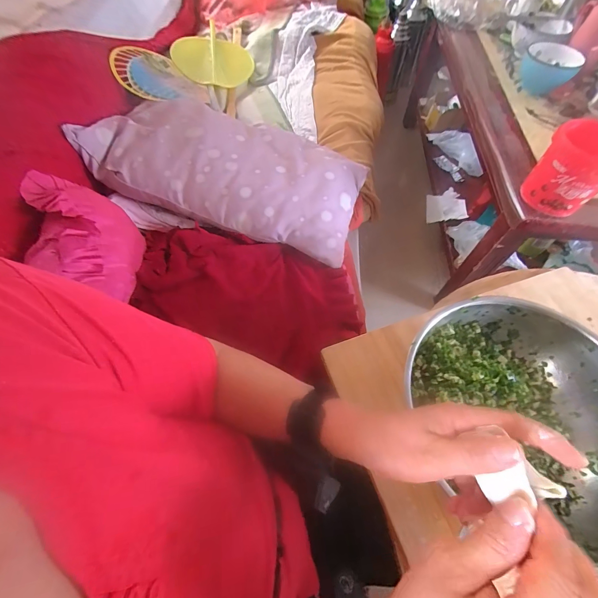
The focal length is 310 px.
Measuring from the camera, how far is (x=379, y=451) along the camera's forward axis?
0.240m

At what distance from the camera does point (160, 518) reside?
207 millimetres

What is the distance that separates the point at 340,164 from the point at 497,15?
957 mm

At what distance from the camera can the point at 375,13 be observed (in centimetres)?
154.6

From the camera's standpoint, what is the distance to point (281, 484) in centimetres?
37.0

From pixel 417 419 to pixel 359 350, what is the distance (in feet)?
0.754

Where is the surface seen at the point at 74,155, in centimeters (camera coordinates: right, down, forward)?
(-49.3, -31.3, 67.2)

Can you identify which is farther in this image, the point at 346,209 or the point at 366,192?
the point at 366,192

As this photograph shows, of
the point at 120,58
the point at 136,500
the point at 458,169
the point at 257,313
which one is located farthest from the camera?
the point at 458,169

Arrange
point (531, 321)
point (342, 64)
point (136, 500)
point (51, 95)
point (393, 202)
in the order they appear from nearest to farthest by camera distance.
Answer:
point (136, 500)
point (531, 321)
point (51, 95)
point (342, 64)
point (393, 202)

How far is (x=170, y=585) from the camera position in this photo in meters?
0.206

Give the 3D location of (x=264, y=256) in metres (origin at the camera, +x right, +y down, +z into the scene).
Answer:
(-0.073, -0.090, 0.644)

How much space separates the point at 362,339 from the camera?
0.473 m

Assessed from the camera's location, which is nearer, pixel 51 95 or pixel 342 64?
pixel 51 95

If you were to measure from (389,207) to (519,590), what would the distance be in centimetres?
148.3

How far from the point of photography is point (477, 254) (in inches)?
31.75

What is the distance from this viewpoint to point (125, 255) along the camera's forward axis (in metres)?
0.571

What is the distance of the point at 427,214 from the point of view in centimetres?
109.3

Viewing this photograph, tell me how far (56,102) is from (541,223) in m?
1.069

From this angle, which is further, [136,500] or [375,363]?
[375,363]

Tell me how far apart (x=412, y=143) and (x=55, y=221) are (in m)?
1.549

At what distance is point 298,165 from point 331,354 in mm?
450

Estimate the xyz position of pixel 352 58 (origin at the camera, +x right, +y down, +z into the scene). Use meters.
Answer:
(0.191, -0.855, 1.090)
